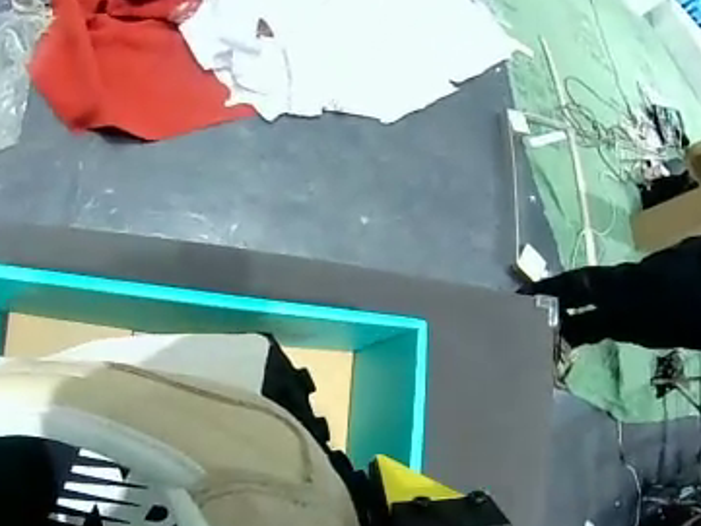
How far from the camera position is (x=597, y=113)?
206.0cm

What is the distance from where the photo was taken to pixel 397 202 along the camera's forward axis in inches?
54.96

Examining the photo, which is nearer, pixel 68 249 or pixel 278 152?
pixel 68 249

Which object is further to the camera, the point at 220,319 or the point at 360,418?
the point at 360,418

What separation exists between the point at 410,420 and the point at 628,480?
6.474 feet

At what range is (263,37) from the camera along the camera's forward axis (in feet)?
4.41

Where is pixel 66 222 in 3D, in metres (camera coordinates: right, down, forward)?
(-0.856, -0.150, 1.039)

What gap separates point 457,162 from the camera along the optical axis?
1.54 metres

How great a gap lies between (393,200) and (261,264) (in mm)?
1047

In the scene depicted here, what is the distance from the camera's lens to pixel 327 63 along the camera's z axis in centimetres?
141.0

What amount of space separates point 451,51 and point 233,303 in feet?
5.92

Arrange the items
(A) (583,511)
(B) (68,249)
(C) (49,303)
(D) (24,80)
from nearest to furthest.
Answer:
1. (C) (49,303)
2. (B) (68,249)
3. (D) (24,80)
4. (A) (583,511)

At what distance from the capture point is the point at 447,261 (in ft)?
4.60

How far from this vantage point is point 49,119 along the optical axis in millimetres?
1088

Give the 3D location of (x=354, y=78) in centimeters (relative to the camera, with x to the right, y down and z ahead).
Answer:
(1.7, -69.8, 144.8)

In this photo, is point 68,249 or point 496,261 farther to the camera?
point 496,261

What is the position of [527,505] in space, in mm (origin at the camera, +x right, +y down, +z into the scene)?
(228, 299, 419)

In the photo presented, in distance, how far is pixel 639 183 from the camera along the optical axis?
2.00 m

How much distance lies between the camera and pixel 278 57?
134.1 centimetres

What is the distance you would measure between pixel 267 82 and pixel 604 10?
3527 mm

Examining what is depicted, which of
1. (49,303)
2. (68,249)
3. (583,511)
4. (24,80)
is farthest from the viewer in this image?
(583,511)

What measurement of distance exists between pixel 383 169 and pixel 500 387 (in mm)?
1076

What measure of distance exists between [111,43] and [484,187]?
1541 mm
